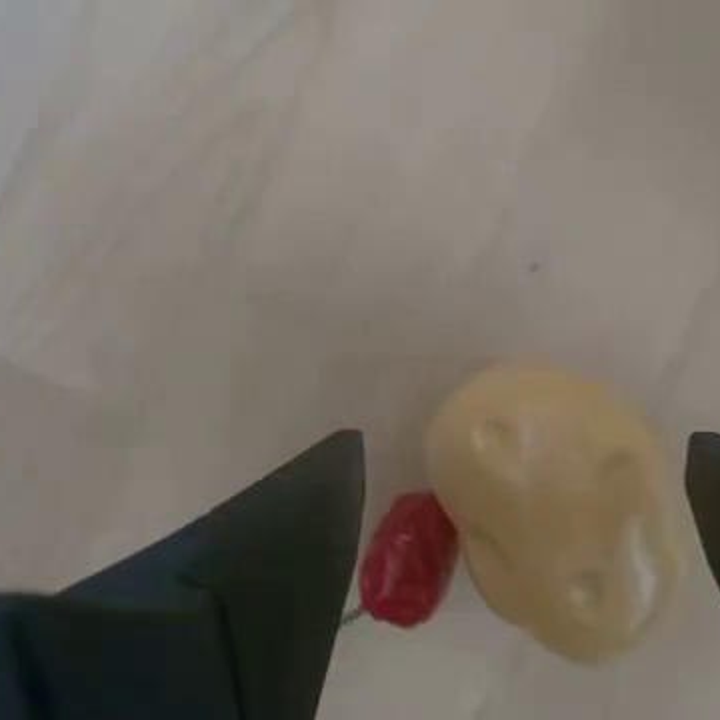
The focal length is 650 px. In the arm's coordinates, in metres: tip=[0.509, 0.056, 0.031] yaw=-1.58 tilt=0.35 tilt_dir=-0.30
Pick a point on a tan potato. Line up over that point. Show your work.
Tan potato: at (559, 513)
Going straight down, the gripper lands at: (510, 461)
Gap right in the picture ≈ 0.009 m
Gap up in the picture ≈ -0.009 m
Picture right, in the arm's axes = (cos(yaw), sin(yaw)) = (cos(-1.58), sin(-1.58)) = (-0.009, -1.000)
Picture up, in the arm's axes = (-sin(yaw), cos(yaw)) = (1.000, -0.009)
Move = gap right × picture right + gap up × picture up = 0.009 × (-0.009, -1.000) + (-0.009) × (1.000, -0.009) = (-0.009, -0.009) m
New position = tip + move = (0.509, 0.056) + (-0.009, -0.009) = (0.500, 0.047) m
Distance to move = √((-0.009)² + (-0.009)²) = 0.013 m
Lined up to begin with (within 0.02 m)? 0.013 < 0.02, so yes
